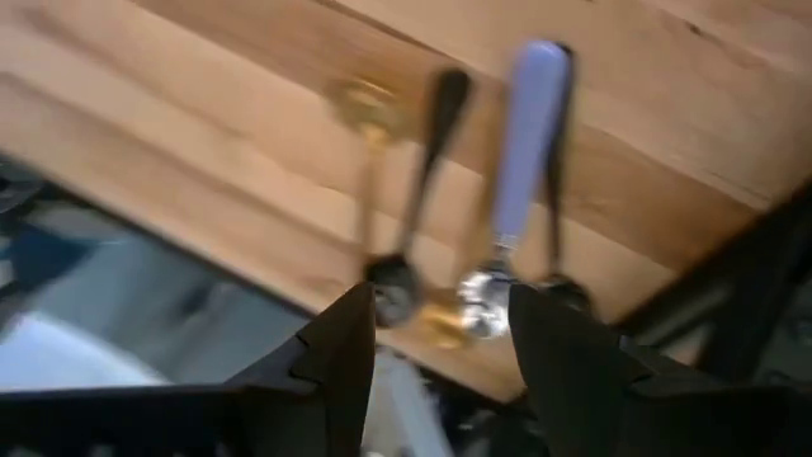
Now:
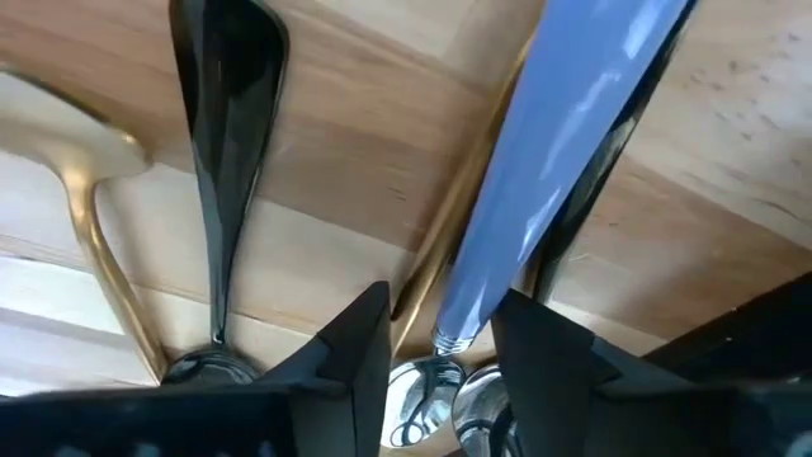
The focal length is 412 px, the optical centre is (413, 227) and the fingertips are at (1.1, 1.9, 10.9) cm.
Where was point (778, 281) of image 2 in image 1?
[735, 225]
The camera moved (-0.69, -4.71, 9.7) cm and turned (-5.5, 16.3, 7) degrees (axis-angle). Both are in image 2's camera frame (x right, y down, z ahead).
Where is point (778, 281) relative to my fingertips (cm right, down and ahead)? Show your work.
Same point in image 1: (735, 225)
Lens distortion: small
Corrected for the turn = (735, 225) rotated by (5.5, -16.3, -7) degrees = (575, 161)
Parallax in x = 575 - 778 = -203 px
Pixels from centre = 575 - 413 = 162 px
Depth = (focal length * move right - pixels from centre * move ahead) / parallax = (412 * (-0.69) - 162 * 9.7) / (-203) = (-284.28 - 1571.4) / (-203) = -1855.68 / (-203) = 9.1 cm
Right of the camera = (x - centre x) * depth / focal length = (778 - 413) * 9.1 / 412 = 8.1 cm
Down from the camera = (y - centre y) * depth / focal length = (281 - 227) * 9.1 / 412 = 1.2 cm
Offset = (right, down, depth) - fingertips = (8.1, 1.2, 9.1) - (1.1, 1.9, 10.9) = (7.0, -0.7, -1.8) cm
If I closed now, would that point be between the fingertips? no
